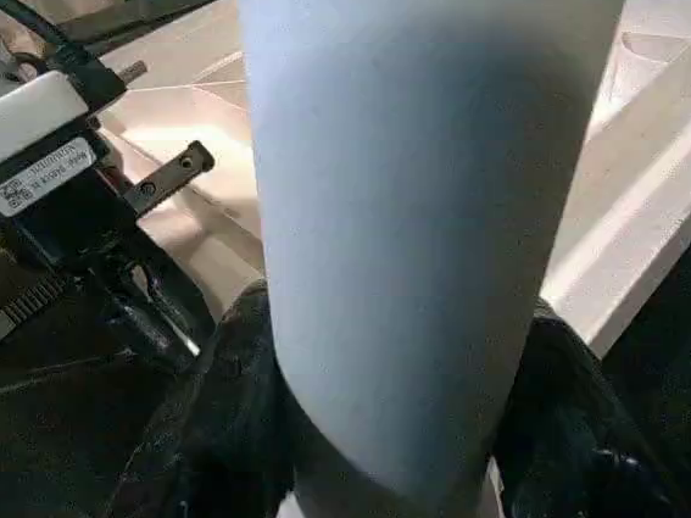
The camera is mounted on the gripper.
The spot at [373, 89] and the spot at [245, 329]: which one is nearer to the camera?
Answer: The spot at [373, 89].
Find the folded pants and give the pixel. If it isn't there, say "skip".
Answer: skip
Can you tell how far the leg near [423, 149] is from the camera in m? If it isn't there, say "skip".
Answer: 0.048 m.
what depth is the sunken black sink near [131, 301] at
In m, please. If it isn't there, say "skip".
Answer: skip
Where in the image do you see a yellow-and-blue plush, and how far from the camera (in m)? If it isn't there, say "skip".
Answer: skip
